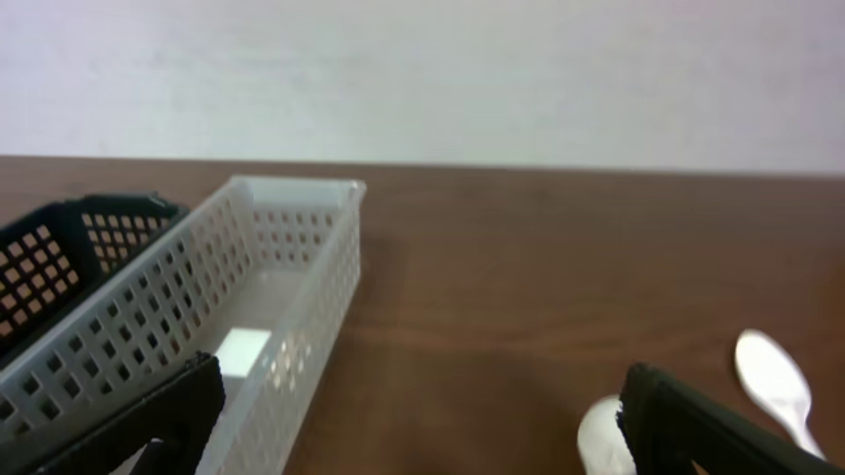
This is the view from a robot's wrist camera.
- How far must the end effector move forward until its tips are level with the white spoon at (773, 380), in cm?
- Approximately 15.2 cm.
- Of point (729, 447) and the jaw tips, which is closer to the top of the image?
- The jaw tips are nearer the top of the image than point (729, 447).
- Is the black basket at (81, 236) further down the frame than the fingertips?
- No.
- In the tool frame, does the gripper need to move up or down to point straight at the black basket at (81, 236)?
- It's down in the gripper's frame.
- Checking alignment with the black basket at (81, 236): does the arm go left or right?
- Hmm, left.
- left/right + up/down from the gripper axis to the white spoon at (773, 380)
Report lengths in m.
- It's 0.241 m to the right and 0.139 m down.
